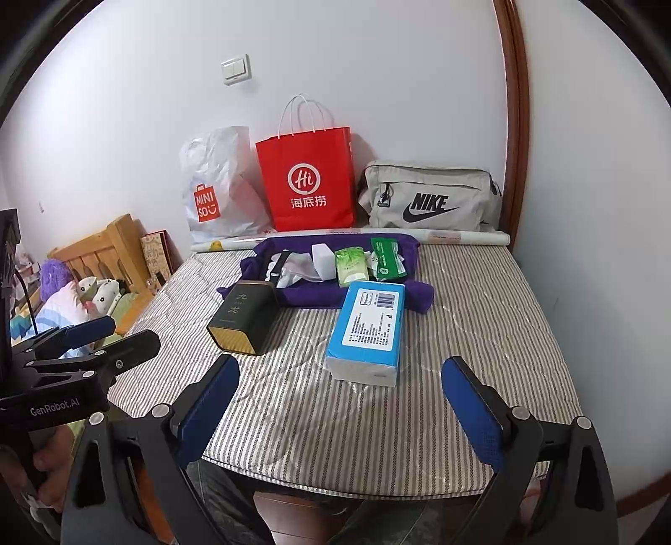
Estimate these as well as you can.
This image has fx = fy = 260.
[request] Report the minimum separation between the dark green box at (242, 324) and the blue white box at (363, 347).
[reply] about 12.4 cm
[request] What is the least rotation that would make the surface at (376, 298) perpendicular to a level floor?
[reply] about 89°
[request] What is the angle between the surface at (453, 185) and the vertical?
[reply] about 39°
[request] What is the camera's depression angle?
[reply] about 35°
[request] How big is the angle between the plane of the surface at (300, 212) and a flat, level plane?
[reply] about 90°
